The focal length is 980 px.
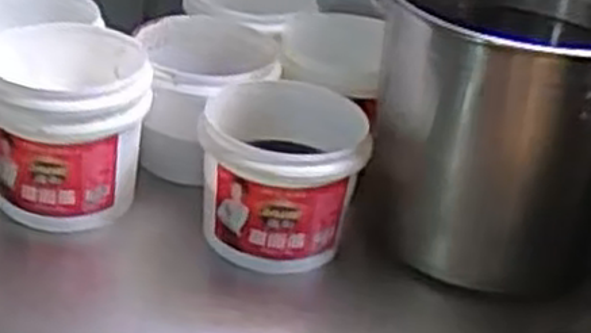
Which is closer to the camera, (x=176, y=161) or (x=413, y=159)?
(x=413, y=159)

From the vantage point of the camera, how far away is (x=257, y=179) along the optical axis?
41.66 inches

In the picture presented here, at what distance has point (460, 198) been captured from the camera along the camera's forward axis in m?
1.068

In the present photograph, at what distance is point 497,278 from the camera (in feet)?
3.650

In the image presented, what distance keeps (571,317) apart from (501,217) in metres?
0.136

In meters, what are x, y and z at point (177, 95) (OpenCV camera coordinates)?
(-0.145, -0.087, 1.205)

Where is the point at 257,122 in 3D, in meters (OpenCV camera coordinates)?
(-0.045, -0.052, 1.166)

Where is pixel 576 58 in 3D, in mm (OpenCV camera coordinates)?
(270, -103, 952)

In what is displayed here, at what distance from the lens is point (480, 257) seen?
110.2 centimetres

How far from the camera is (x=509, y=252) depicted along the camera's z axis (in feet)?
3.628

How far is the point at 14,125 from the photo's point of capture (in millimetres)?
1078

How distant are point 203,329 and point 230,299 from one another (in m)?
0.063

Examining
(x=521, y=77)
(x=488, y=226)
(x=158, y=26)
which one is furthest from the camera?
(x=158, y=26)

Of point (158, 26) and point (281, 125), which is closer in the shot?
point (281, 125)

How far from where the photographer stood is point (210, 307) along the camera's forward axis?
1.066m

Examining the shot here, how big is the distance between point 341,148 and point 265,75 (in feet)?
0.602

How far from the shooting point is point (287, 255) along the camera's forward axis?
110.7 cm

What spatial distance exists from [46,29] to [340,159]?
439mm

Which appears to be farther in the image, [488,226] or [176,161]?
[176,161]

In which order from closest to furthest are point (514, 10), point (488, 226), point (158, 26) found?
point (488, 226), point (514, 10), point (158, 26)

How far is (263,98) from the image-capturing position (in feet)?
3.900

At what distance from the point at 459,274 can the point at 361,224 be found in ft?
0.424

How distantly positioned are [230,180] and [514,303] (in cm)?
34.9
